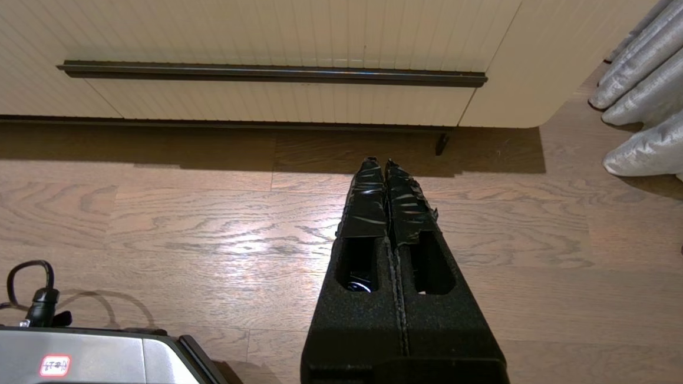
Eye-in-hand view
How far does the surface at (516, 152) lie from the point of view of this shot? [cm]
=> 77.6 centimetres.
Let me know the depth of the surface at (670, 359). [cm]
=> 63.8 centimetres.
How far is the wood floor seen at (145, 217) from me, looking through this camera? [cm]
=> 75.7 centimetres.
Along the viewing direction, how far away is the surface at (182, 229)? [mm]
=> 745 millimetres.
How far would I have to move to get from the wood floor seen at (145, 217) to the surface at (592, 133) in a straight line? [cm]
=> 93.8 centimetres.
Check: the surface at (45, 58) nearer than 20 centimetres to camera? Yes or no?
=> No.
